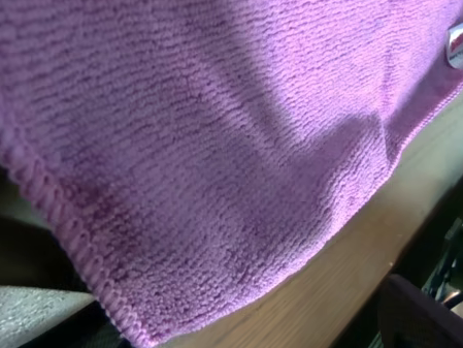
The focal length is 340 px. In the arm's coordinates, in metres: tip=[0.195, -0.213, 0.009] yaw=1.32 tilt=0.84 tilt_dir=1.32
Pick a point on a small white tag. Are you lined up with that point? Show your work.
Small white tag: at (462, 59)
Going straight down, the gripper lands at: (205, 254)
Gap right in the picture ≈ 0.186 m
Gap up in the picture ≈ 0.047 m
Picture right, in the arm's axes = (cos(yaw), sin(yaw)) = (cos(1.32), sin(1.32)) = (0.248, 0.969)
Picture up, in the arm's axes = (-sin(yaw), cos(yaw)) = (-0.969, 0.248)
Move = gap right × picture right + gap up × picture up = 0.186 × (0.248, 0.969) + 0.047 × (-0.969, 0.248) = (0.001, 0.192) m
New position = tip + move = (0.195, -0.213) + (0.001, 0.192) = (0.196, -0.021) m
Length of the move = √(0.001² + 0.192²) = 0.192 m
Lined up (within 0.02 m)? 0.192 ≥ 0.02, so no
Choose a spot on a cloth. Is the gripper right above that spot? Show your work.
Cloth: at (201, 116)
Going straight down, the gripper lands at: (205, 254)
Gap right in the picture ≈ -0.001 m
Gap up in the picture ≈ 0.047 m
Picture right, in the arm's axes = (cos(yaw), sin(yaw)) = (cos(1.32), sin(1.32)) = (0.248, 0.969)
Picture up, in the arm's axes = (-sin(yaw), cos(yaw)) = (-0.969, 0.248)
Move = gap right × picture right + gap up × picture up = -0.001 × (0.248, 0.969) + 0.047 × (-0.969, 0.248) = (-0.046, 0.011) m
New position = tip + move = (0.195, -0.213) + (-0.046, 0.011) = (0.149, -0.202) m
Length of the move = √((-0.046)² + 0.011²) = 0.047 m
Lined up (within 0.02 m)? 0.047 ≥ 0.02, so no
